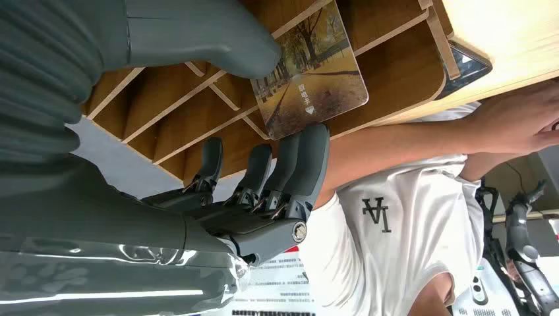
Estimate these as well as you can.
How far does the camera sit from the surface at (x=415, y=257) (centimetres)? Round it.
About 51 centimeters

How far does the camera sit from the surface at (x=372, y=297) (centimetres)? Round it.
About 51 centimeters

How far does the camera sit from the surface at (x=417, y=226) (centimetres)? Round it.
About 52 centimeters

